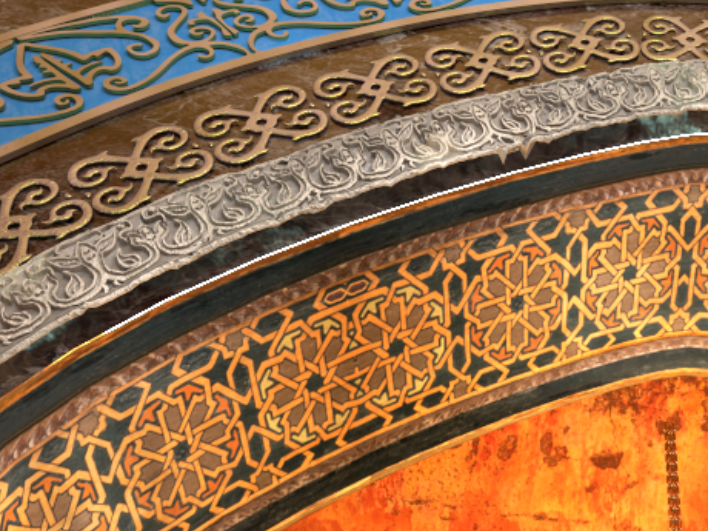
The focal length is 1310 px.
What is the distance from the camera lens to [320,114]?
4.09 metres

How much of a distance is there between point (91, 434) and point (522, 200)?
4.13 ft

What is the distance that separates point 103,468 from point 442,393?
1.06m

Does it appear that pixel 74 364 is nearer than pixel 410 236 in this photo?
Yes

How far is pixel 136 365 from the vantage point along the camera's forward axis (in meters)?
3.69

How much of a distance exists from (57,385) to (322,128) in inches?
39.8

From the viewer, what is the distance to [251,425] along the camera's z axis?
13.4 ft

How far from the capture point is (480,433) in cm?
463

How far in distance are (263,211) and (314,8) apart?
104cm

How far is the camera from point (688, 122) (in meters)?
3.96

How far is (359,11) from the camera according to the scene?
4.48 m

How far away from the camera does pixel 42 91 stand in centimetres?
424

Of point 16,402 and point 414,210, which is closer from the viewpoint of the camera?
point 16,402

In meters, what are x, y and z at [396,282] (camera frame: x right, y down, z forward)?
(0.12, 0.05, 3.99)

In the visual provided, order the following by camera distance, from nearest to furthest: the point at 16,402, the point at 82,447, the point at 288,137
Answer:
1. the point at 16,402
2. the point at 82,447
3. the point at 288,137

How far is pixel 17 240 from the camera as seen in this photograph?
3.83 metres

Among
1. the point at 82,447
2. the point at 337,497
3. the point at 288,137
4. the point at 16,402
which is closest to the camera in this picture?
the point at 16,402

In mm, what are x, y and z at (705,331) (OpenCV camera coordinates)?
(1192, 240, 4535)

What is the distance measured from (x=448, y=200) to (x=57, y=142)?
1.07 metres

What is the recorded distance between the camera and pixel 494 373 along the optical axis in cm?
444

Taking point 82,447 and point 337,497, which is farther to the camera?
point 337,497

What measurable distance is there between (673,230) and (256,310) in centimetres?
130

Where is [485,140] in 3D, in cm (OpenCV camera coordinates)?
(35, -35, 380)
